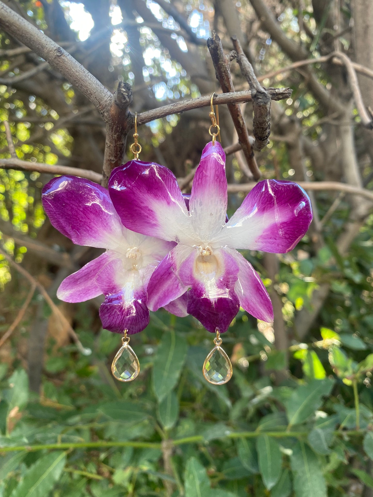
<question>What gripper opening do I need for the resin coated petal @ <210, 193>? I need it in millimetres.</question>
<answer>Roughly 11 millimetres.</answer>
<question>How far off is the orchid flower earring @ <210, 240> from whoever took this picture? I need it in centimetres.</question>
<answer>Roughly 15.3 centimetres.</answer>
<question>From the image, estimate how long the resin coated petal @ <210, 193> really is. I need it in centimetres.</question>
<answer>Roughly 3.2 centimetres.</answer>
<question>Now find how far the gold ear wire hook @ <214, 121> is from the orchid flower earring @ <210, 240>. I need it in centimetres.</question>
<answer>Roughly 4.0 centimetres.</answer>
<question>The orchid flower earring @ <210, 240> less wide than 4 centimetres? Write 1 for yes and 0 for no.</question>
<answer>0</answer>
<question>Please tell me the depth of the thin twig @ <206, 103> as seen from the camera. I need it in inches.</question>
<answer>Roughly 5.7 inches.</answer>
